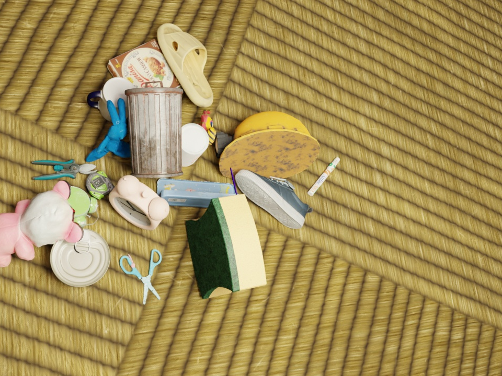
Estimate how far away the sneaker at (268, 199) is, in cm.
124.1
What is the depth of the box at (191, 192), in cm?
120.3
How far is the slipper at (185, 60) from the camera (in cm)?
124.3
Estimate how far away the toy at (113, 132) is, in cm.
112.5
